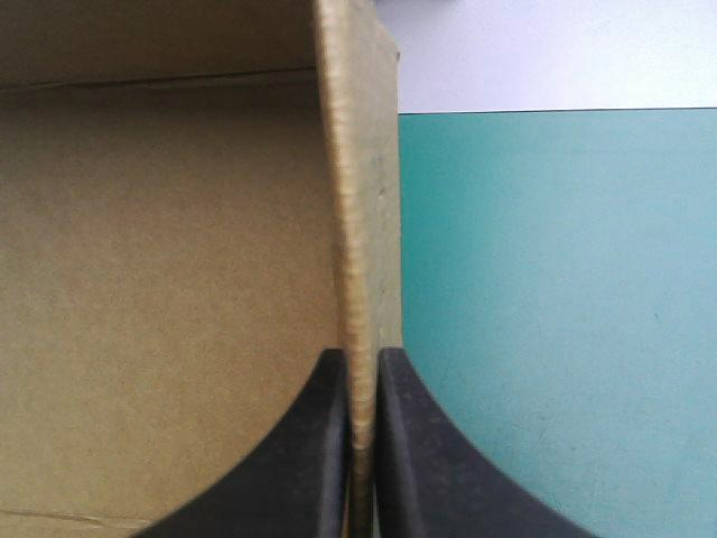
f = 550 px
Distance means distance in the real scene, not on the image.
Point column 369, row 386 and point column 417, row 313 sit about 39.2 cm from each other.
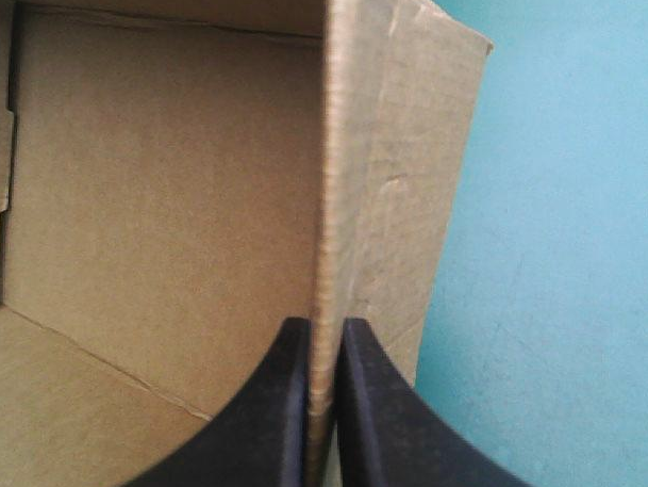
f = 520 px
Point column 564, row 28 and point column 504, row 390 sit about 31.3 cm from each other.
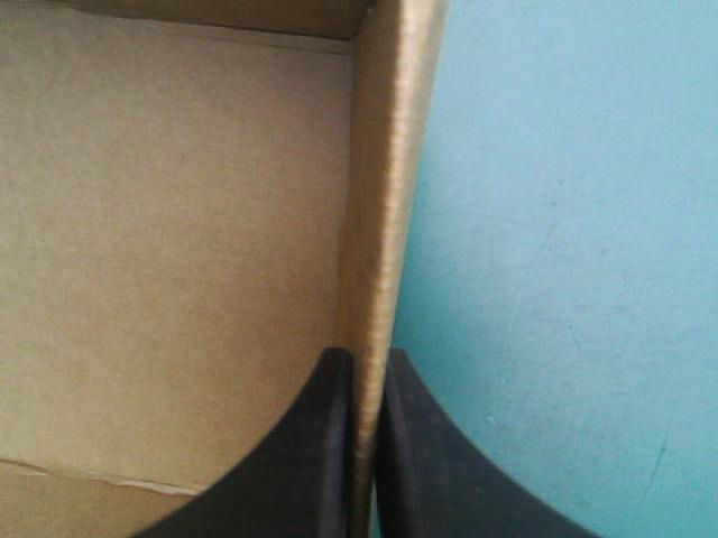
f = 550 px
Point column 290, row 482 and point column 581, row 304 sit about 19.2 cm from each other.
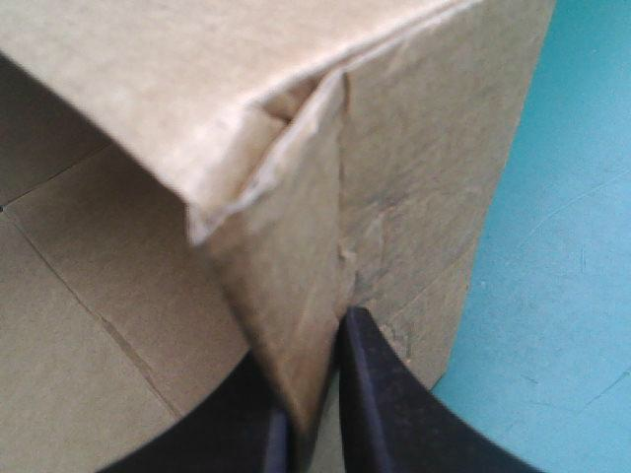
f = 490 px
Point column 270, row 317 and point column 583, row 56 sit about 29.3 cm from each other.
